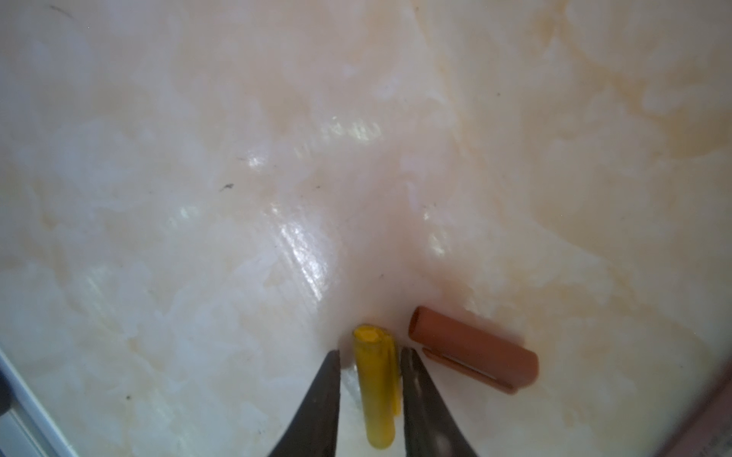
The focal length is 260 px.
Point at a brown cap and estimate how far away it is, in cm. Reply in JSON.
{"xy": [475, 352], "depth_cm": 8.5}
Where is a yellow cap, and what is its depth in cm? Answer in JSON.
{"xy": [376, 395], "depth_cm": 9.2}
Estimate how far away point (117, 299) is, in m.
0.103
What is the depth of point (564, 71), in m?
0.076
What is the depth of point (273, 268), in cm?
9.5
